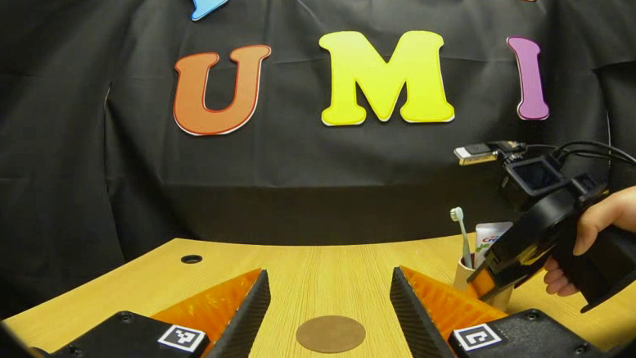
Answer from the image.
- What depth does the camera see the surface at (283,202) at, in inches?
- 24.8 inches.
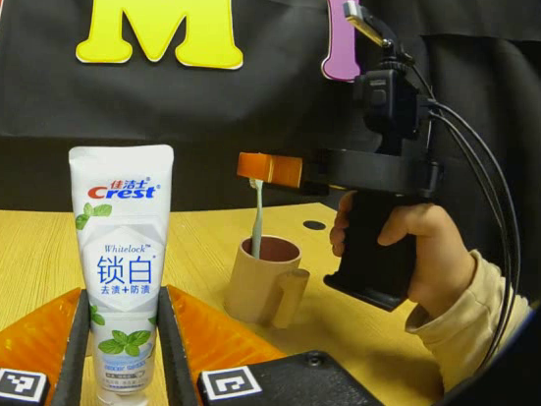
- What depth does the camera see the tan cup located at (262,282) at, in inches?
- 12.9 inches.
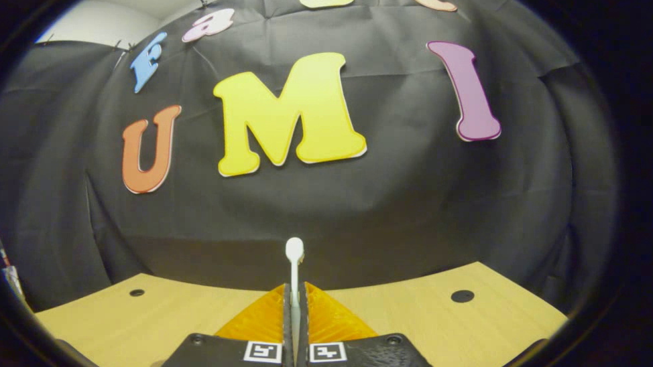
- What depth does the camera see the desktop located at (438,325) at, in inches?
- 10.2 inches.
